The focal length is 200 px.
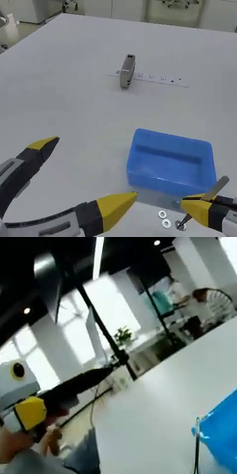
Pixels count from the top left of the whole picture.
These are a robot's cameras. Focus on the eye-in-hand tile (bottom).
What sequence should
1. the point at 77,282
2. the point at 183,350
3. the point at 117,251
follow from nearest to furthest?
the point at 183,350, the point at 77,282, the point at 117,251

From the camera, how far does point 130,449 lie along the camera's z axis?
34.2cm

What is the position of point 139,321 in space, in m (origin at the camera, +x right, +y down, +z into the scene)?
(0.458, -0.796, 4.665)

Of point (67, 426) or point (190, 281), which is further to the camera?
point (190, 281)

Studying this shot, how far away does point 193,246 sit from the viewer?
3.482 m

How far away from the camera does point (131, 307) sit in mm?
4660

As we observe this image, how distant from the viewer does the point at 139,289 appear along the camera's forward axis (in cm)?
213.9

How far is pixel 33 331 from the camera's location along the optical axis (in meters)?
4.404

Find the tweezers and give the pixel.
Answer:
(196, 466)

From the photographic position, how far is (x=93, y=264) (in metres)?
3.976

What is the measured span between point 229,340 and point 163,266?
4.651 ft

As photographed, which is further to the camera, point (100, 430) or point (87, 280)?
point (87, 280)

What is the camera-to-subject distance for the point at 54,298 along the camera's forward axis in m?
0.896

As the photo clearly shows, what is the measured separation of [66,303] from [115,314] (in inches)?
47.47

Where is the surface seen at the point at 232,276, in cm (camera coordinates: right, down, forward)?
(230.7, -186.0, 360.2)

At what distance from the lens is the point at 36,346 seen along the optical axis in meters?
4.410

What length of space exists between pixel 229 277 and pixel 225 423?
4.412 m

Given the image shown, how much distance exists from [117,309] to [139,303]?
55.8cm
